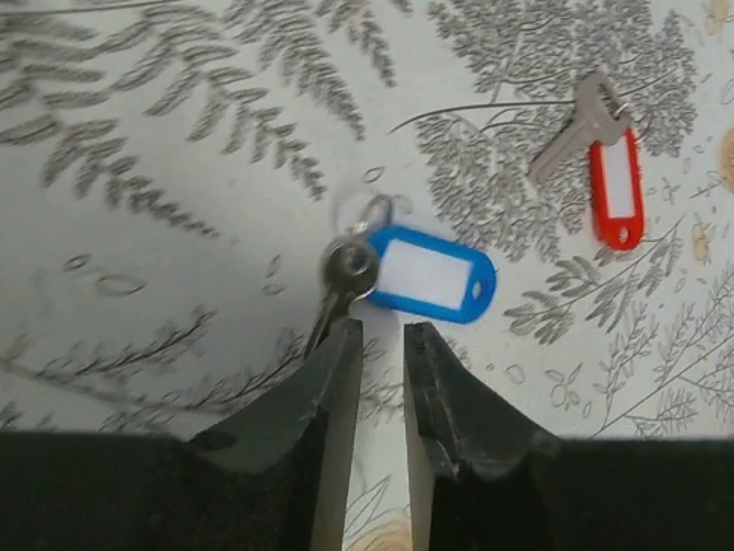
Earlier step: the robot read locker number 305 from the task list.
Checking: how far is pixel <485, 206> from my camera right now? (in cm)
17.7 cm
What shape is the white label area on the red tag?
Rectangular
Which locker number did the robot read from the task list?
305
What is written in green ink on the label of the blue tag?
Nothing; its label is blank.
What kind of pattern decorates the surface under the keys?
Ferns and leafy plants
Looking at this photo, what's the depth of the blue key tag near <430, 274>? (in cm)
16.6 cm
camera to the red key tag near <616, 188> distance pls
(in cm)
20.7 cm
